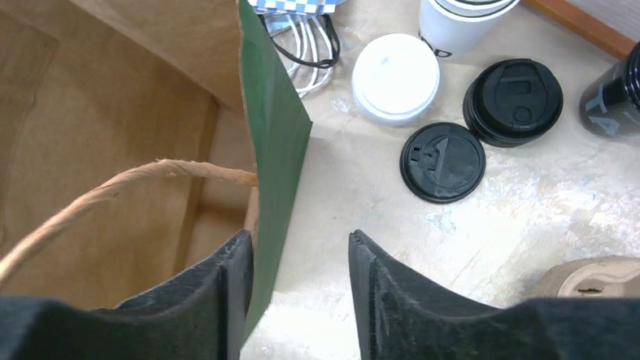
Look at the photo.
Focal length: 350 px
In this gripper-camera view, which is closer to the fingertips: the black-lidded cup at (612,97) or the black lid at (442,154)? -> The black lid
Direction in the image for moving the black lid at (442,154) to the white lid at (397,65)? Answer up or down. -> Up
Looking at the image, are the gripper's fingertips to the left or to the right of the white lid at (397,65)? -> Left
